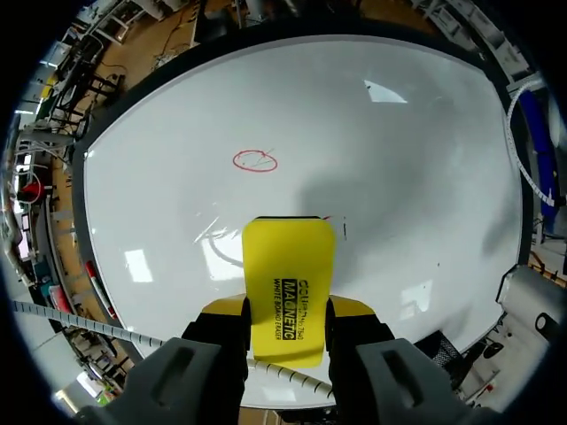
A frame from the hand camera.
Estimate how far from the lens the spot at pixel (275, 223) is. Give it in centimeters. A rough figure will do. 9 centimeters
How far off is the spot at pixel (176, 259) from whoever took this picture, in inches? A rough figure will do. 8 inches
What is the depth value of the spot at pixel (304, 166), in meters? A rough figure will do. 0.17 meters
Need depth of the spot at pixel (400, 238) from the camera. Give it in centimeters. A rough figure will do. 17 centimeters
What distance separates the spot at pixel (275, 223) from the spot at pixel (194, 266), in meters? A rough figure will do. 0.16 meters
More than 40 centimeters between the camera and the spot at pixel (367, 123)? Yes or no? No
